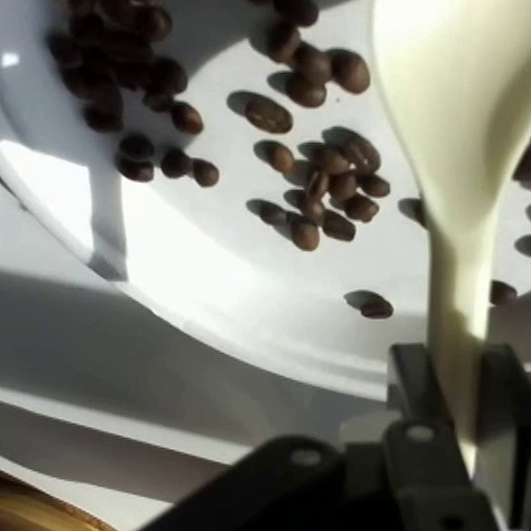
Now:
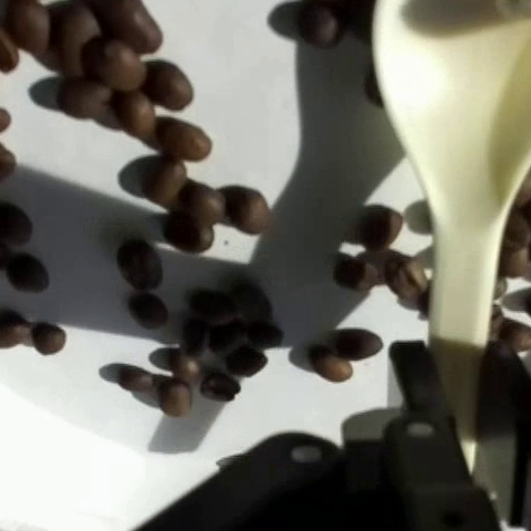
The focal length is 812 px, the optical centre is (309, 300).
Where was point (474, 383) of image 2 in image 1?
on the gripper
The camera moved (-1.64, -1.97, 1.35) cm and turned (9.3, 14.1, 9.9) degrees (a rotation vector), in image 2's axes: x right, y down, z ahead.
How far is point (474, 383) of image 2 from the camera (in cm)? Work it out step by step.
In image 1: it moves with the camera, so can't triangulate
Depth ≈ 16.2 cm
